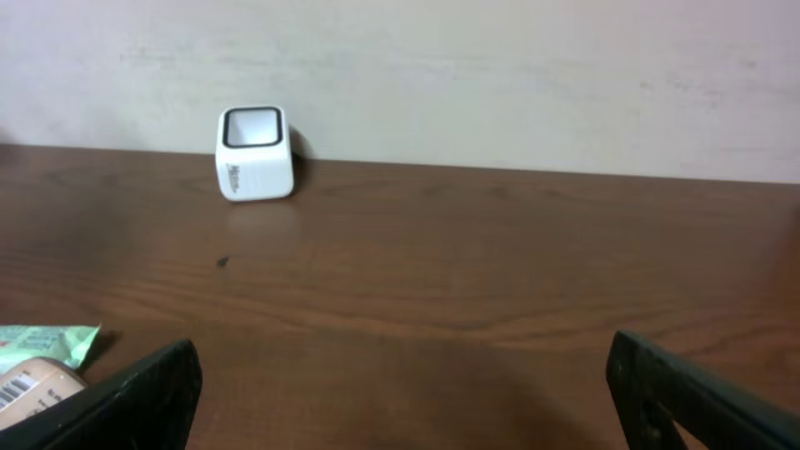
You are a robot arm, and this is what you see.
The packet, left of the hand or right of it?
Answer:
Left.
Along the gripper's forward direction, how far do the fingertips have left to the packet?
Answer:
Still 5.6 inches.
